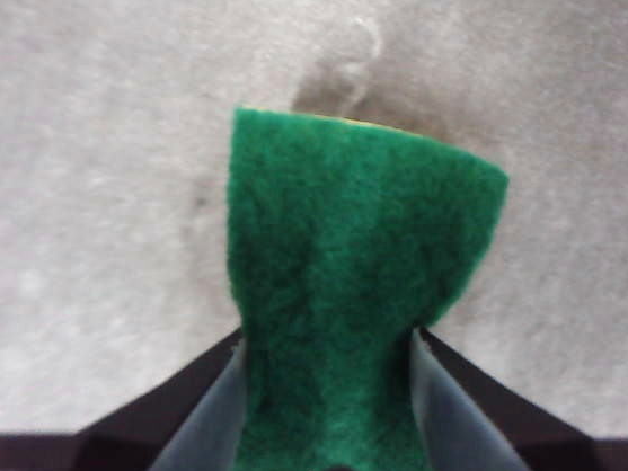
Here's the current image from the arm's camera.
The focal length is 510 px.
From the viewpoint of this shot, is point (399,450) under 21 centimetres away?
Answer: yes
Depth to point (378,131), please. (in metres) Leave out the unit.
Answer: 0.119
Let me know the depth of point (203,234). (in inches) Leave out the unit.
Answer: 5.9
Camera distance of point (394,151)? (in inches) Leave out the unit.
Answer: 4.7
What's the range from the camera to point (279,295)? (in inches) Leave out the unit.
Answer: 4.8
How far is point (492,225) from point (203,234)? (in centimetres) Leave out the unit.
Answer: 8.1
